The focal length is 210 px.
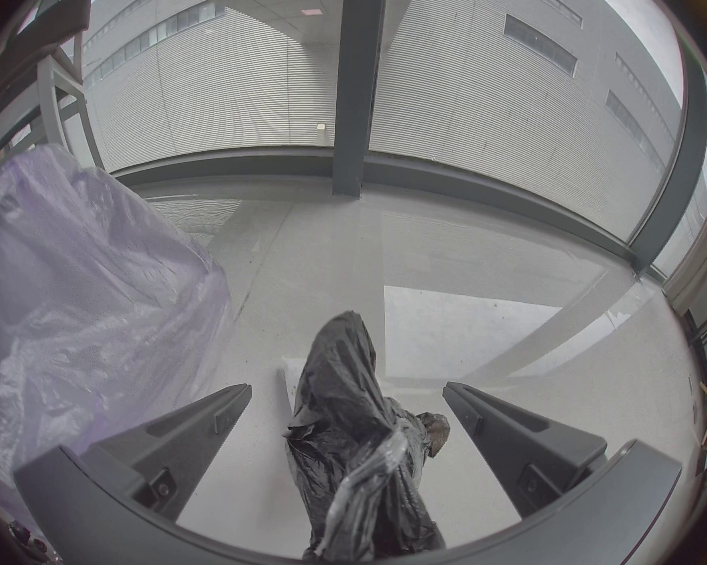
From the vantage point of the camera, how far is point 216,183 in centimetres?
47.3

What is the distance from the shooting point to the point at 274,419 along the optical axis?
0.167m

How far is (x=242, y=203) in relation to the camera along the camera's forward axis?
0.400 m

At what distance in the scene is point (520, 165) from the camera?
462mm

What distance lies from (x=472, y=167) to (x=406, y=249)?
1.314 ft

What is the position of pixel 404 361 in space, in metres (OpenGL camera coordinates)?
(0.057, -0.087, -0.218)

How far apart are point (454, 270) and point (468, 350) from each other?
0.433 ft

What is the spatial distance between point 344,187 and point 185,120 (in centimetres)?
56.6

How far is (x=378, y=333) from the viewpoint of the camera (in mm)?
236

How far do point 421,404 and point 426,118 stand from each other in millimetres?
596

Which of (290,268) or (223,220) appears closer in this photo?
(290,268)

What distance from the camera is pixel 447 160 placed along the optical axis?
497 mm

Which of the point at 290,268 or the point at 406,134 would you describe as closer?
the point at 290,268

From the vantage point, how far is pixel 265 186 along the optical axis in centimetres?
45.5

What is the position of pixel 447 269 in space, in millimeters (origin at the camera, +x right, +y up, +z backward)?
(148, 20, -314)

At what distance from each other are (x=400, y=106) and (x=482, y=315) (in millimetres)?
502

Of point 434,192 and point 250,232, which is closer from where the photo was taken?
point 250,232

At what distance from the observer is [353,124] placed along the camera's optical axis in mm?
331

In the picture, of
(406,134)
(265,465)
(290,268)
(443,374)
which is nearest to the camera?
(265,465)

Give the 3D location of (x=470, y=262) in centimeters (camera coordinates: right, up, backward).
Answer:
(20.1, 3.5, -33.1)

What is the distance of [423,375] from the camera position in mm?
210

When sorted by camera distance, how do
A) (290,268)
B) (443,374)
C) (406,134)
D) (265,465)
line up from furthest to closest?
1. (406,134)
2. (290,268)
3. (443,374)
4. (265,465)

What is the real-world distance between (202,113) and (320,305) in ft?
2.213
